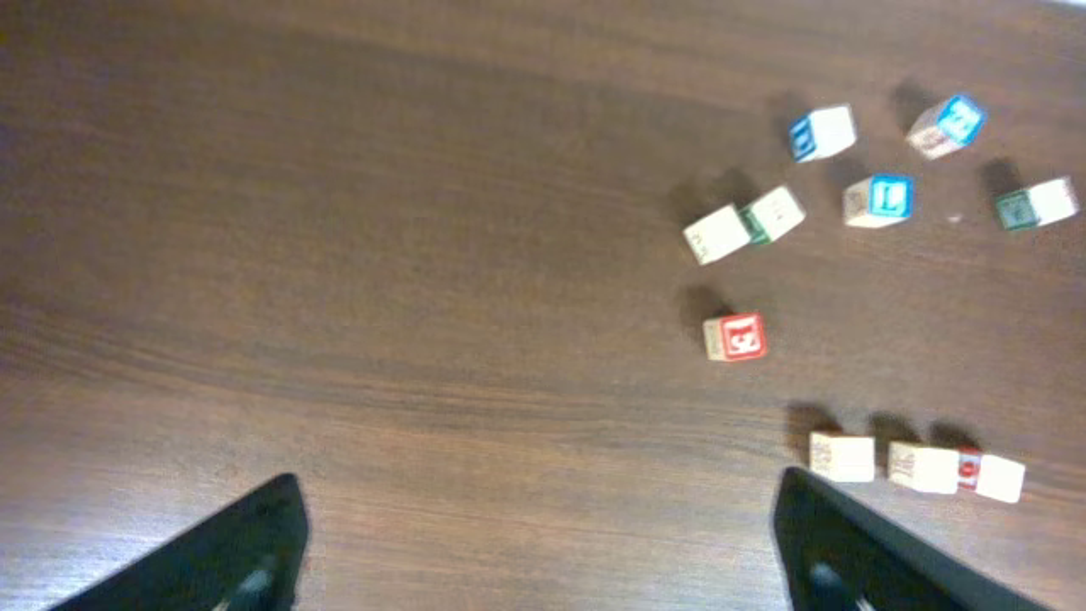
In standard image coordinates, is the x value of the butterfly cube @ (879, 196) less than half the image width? No
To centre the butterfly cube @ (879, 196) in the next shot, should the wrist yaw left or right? Right
